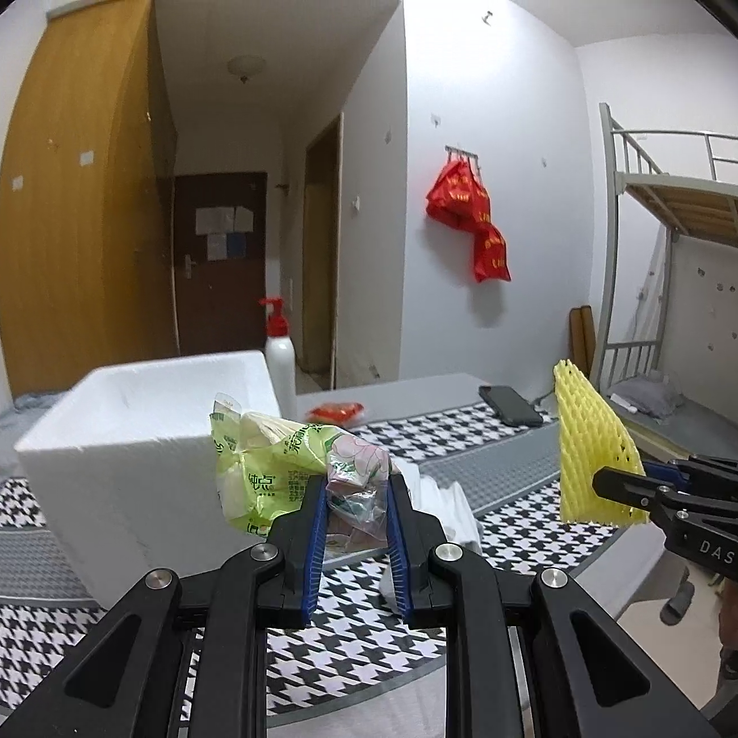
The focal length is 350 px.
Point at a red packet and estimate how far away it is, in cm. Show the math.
Position in the image: (335, 411)
Edge pixels: (306, 415), (361, 414)
Apparent size = √((361 - 306)² + (415 - 414)²) = 55 px
Physical size ≈ 8.7 cm
Distance = focal length × physical size / apparent size = 350 × 8.7 / 55 = 55.4 cm
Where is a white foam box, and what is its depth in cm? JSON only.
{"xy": [142, 454], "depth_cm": 16.4}
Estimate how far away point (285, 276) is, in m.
3.459
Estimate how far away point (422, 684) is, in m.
0.175
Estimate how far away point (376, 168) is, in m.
1.534
